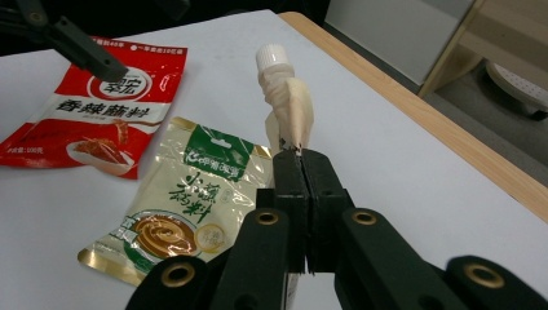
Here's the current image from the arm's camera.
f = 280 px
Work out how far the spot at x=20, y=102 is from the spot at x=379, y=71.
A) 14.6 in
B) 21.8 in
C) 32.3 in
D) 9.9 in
B
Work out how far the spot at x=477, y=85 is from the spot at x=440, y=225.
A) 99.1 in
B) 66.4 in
B
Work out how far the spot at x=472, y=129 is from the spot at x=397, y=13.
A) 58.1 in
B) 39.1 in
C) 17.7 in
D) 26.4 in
D
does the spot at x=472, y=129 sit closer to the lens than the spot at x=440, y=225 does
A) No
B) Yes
A
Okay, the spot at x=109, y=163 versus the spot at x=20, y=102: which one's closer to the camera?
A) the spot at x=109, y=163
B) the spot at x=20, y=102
A
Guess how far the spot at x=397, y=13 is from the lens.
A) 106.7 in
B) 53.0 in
B
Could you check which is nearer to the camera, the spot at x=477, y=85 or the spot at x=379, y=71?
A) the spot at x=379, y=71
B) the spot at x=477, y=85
A
